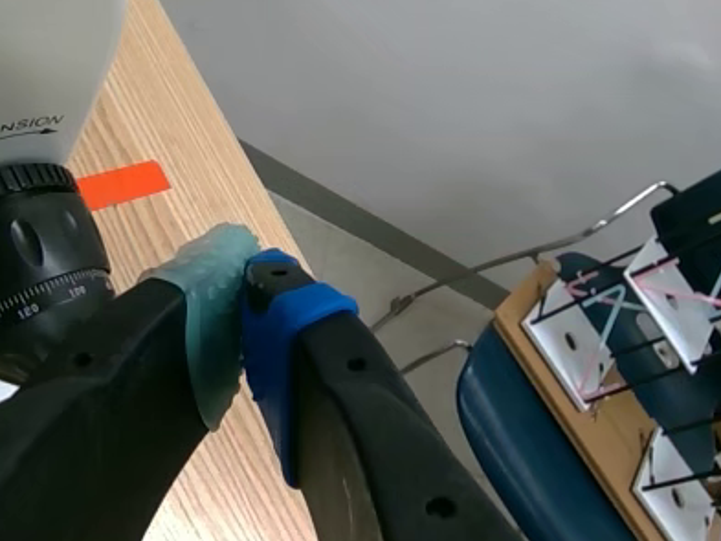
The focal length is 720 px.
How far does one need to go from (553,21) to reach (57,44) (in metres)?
1.011

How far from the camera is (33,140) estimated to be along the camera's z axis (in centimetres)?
19.6

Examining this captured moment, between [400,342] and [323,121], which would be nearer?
[323,121]

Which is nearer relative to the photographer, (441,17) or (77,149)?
(77,149)

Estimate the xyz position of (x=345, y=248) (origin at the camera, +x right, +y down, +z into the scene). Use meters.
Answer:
(-0.034, -0.047, 1.538)

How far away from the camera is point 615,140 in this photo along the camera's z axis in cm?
123.2

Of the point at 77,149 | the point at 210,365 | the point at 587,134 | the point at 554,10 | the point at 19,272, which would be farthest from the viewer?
the point at 587,134

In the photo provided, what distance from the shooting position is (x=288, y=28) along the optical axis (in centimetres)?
110.6

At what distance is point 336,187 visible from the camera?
1425 millimetres

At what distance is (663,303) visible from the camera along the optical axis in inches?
37.77

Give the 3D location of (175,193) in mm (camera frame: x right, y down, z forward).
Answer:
(-110, -45, 417)

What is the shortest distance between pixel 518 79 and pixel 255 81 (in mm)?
430

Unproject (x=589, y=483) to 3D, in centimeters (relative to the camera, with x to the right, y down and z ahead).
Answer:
(31.6, 29.5, 101.9)

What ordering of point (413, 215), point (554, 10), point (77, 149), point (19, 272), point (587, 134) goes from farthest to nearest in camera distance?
point (413, 215)
point (587, 134)
point (554, 10)
point (77, 149)
point (19, 272)

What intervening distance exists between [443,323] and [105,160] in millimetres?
1304

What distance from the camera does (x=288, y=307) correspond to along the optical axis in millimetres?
105

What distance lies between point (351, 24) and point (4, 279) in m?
0.985

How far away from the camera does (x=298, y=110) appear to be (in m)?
1.261

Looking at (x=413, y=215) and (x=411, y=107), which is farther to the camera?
(x=413, y=215)

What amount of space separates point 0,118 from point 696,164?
126.6 centimetres

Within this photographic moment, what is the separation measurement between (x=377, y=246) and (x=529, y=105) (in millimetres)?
495

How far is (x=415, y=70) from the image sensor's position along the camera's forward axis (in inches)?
45.90

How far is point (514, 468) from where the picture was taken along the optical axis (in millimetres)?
951
